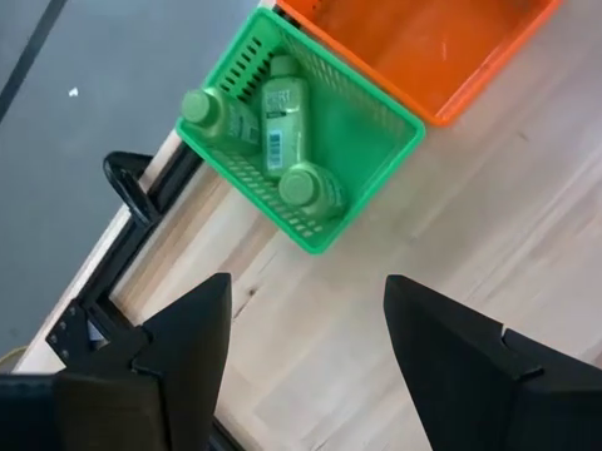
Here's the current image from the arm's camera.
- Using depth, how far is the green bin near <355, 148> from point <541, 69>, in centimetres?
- ~13.6 centimetres
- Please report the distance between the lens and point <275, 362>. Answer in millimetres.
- It's 353 millimetres away.
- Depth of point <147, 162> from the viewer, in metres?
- 0.393 metres from the camera.
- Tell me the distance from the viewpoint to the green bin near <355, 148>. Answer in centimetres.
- Estimated at 32.6 centimetres.
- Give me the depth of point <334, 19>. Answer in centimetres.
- 32.6 centimetres.
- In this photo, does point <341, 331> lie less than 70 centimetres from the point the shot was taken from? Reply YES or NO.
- YES
